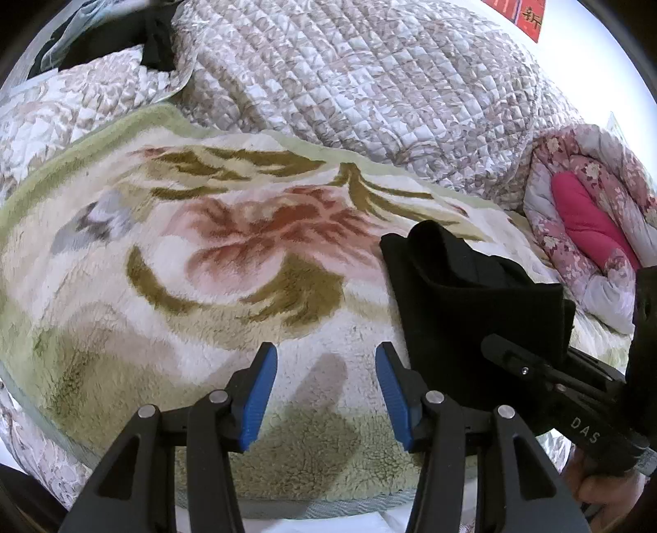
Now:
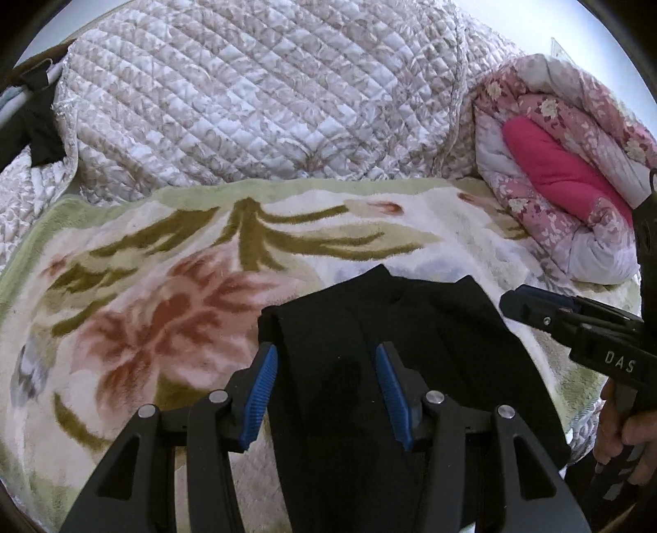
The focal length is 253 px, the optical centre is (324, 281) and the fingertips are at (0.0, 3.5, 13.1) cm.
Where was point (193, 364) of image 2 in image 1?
[327, 254]
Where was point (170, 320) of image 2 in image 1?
[299, 219]
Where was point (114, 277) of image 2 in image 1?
[228, 176]
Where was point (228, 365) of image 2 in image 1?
[358, 263]
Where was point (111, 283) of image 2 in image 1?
[223, 179]
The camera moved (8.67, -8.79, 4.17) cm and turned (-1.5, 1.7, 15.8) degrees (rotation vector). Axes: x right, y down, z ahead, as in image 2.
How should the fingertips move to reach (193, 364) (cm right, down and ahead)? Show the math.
Match in image 1: (327, 254)
Lens distortion: too large to triangulate
Depth by eye ~ 16.3 cm
Right of the camera ~ -9.8 cm
Down from the camera ~ 6.2 cm
Offset = (right, down, depth) - fingertips = (-9.8, 6.2, 16.3) - (0.0, 3.5, 13.1) = (-9.8, 2.7, 3.2) cm
Would the fingertips close on that exact spot? no
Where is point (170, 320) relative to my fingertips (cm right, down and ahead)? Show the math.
Match in image 1: (299, 219)
Lens distortion: too large to triangulate
Depth by eye ~ 18.7 cm
Right of the camera ~ -13.3 cm
Down from the camera ~ 3.4 cm
Offset = (right, down, depth) - fingertips = (-13.3, 3.4, 18.7) - (0.0, 3.5, 13.1) = (-13.3, -0.1, 5.6) cm
Would the fingertips close on that exact spot? no
